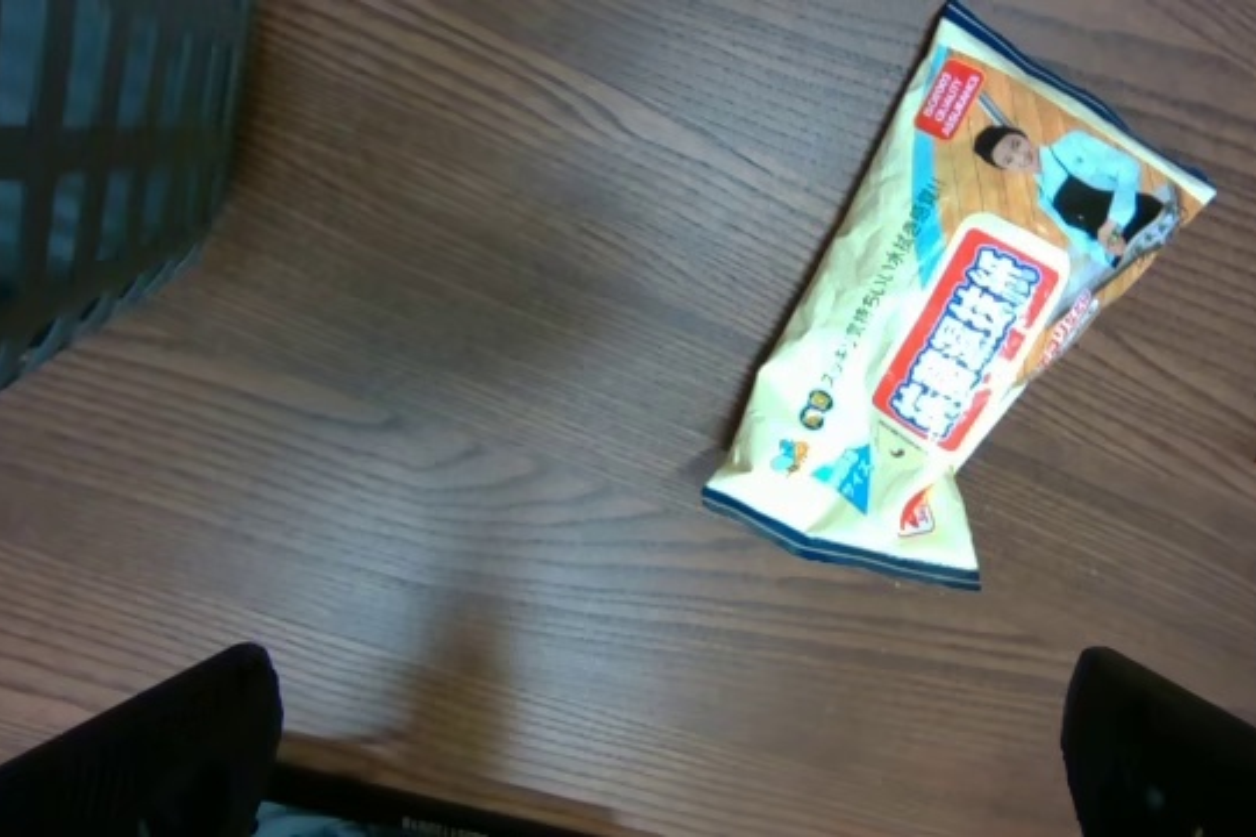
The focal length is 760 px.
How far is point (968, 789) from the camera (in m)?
0.452
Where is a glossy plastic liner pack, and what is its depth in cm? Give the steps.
Location: (1017, 210)
Opposite edges: (829, 561), (1084, 93)
Span in pixels = √((1084 − 829)² + (561 − 93)²) = 533 px
True span ≈ 22.7 cm
Distance = focal length × true span / span in pixels = 760 × 22.7 / 533 = 32.4 cm
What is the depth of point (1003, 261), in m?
0.303
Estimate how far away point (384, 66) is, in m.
0.287
